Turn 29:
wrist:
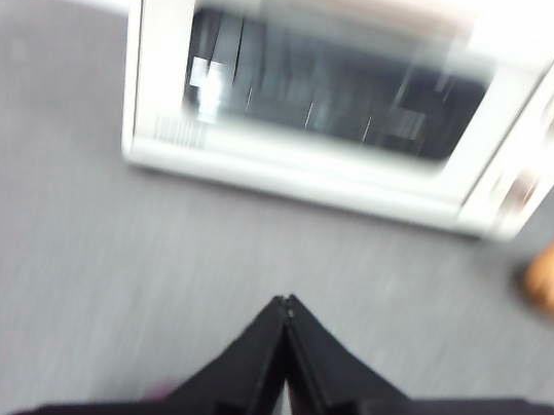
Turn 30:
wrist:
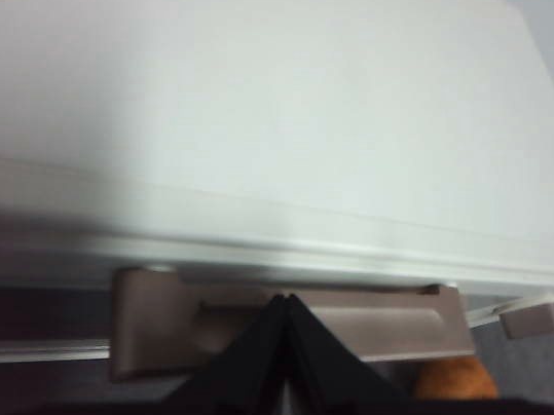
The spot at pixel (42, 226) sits 0.101 m from the camera.
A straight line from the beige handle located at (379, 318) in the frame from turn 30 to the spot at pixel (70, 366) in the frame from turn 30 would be 0.210 m long.
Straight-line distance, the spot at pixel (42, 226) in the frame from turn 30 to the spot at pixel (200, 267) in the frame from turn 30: 0.039 m.
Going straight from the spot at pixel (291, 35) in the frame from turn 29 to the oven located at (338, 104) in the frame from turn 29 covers 0.064 m.
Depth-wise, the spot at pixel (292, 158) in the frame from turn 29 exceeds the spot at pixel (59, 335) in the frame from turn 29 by 0.109 m.
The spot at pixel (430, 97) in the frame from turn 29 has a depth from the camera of 0.359 m.
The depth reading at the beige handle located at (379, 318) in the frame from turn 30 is 0.149 m.
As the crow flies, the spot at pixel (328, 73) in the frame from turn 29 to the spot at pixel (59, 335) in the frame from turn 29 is 0.253 m.
